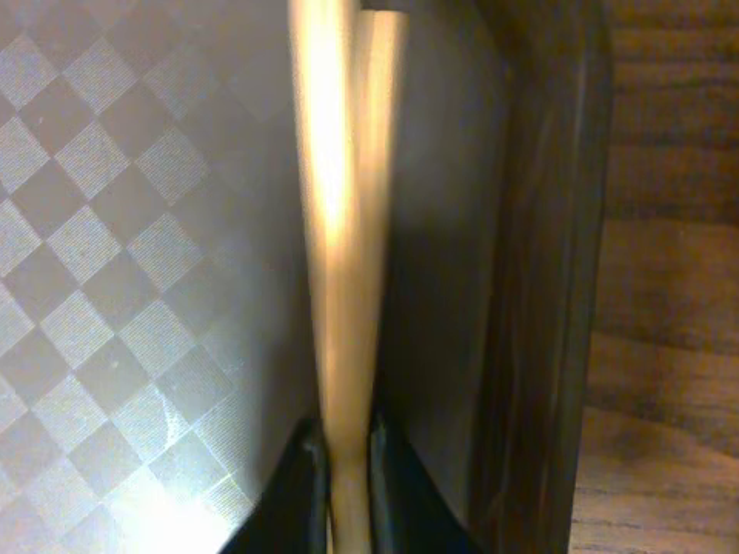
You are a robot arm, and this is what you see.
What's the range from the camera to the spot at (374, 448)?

That's 9.0 centimeters.

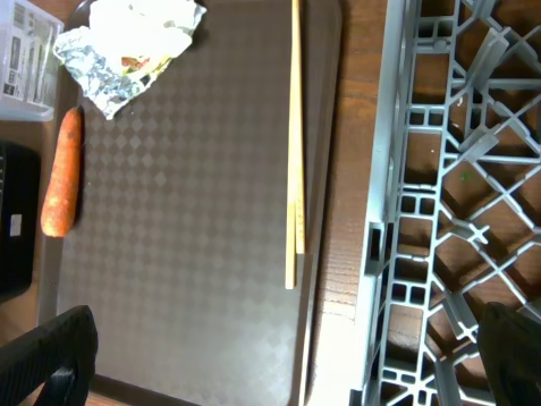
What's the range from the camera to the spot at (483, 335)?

That's 8.8 centimeters.

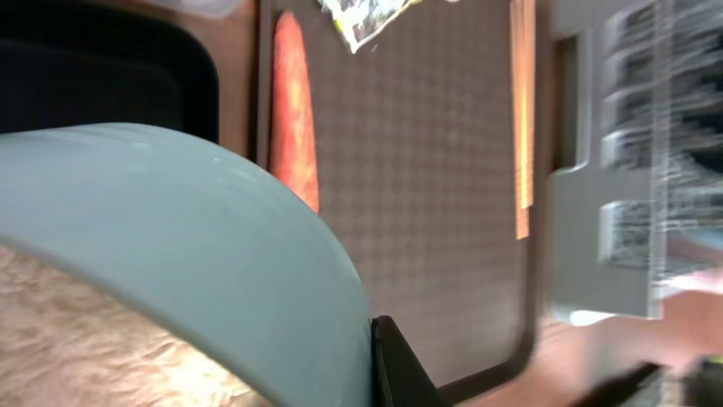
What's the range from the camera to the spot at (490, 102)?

That's 34.9 centimeters.

